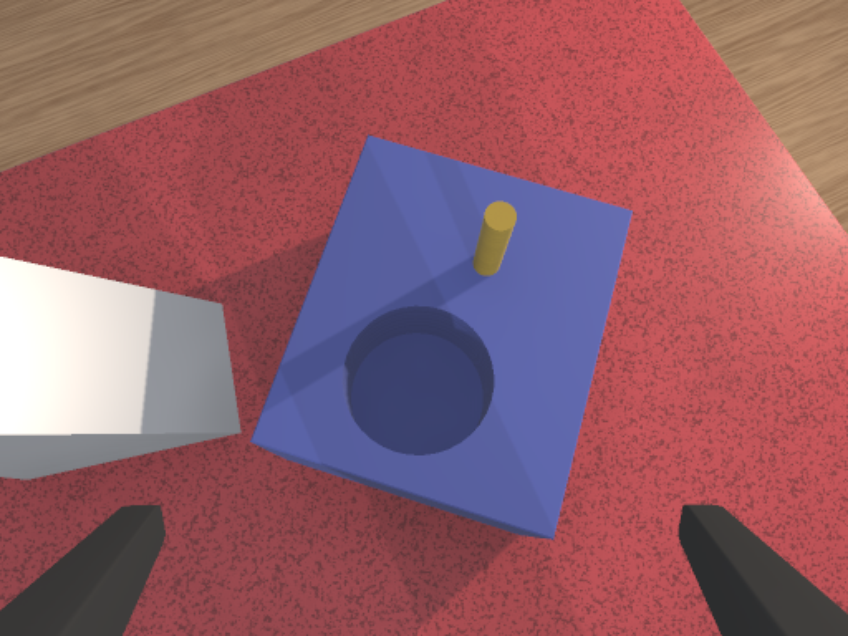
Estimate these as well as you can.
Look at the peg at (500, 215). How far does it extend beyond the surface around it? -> 3.6 cm.
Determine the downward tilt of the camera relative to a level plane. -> 73°.
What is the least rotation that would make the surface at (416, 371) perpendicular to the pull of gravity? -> 0°.
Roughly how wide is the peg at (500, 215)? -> 0.9 cm.
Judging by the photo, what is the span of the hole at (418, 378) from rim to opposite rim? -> 4.8 cm.
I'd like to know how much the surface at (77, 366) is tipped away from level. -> 59°.
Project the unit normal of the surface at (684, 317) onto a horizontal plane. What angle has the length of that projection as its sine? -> 0°.
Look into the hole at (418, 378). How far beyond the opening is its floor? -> 3.3 cm.
